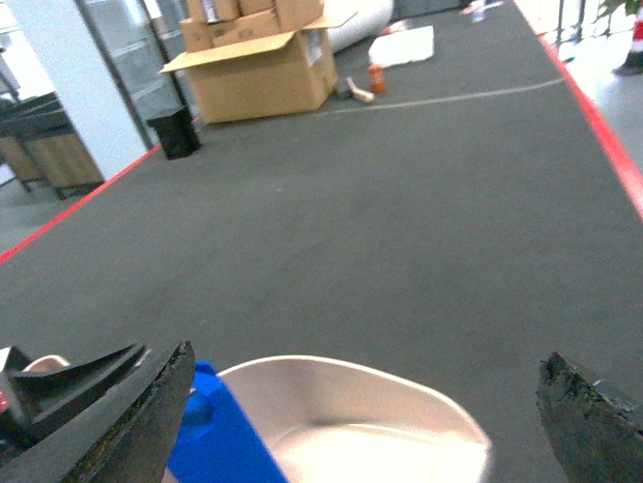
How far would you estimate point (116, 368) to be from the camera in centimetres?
27.7

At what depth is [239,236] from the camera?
2.698ft

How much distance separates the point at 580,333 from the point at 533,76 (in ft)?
3.38

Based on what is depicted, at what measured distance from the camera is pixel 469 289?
565mm

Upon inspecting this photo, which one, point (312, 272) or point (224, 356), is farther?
point (312, 272)

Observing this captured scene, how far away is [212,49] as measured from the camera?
55.46 inches

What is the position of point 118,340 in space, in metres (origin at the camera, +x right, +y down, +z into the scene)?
(-0.312, 0.153, 0.636)

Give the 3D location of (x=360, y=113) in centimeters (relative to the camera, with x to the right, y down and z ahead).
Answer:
(12.2, -39.5, 128.7)

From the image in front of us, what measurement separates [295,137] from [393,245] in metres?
0.66

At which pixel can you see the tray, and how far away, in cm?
(403, 407), 24.6 cm

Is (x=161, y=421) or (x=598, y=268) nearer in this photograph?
(x=161, y=421)

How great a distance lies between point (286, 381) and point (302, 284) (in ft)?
1.26

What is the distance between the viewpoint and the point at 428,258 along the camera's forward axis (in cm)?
64.2

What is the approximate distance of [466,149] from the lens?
92.5 centimetres

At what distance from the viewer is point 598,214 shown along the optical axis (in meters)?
0.64

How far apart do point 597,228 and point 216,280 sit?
609 millimetres

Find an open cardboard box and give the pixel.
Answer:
[263,55]

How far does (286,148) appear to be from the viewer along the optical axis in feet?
3.86

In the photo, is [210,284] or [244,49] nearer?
[210,284]
